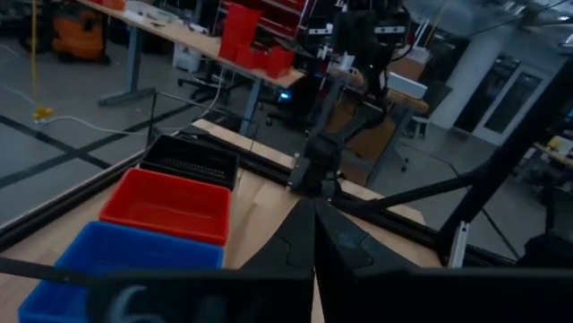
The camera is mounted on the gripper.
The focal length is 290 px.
ok so the spot at pixel (x=491, y=109) and the spot at pixel (x=351, y=104), which one is further away from the camera in this shot
spot at pixel (x=491, y=109)
